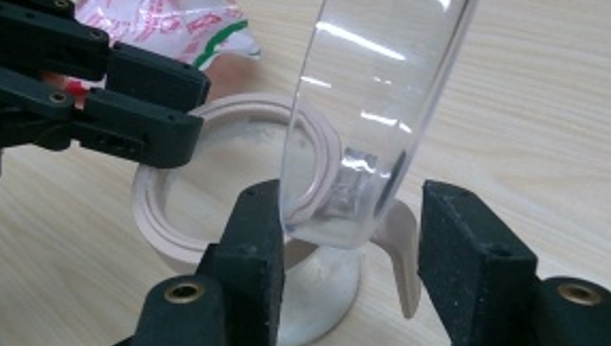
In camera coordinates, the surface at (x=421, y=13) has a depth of 8 centimeters.
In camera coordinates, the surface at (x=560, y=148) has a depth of 26 centimeters.
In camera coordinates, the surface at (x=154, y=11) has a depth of 35 centimeters.
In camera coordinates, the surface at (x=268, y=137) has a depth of 20 centimeters.
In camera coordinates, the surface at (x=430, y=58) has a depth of 8 centimeters.
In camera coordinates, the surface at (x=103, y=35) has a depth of 19 centimeters.
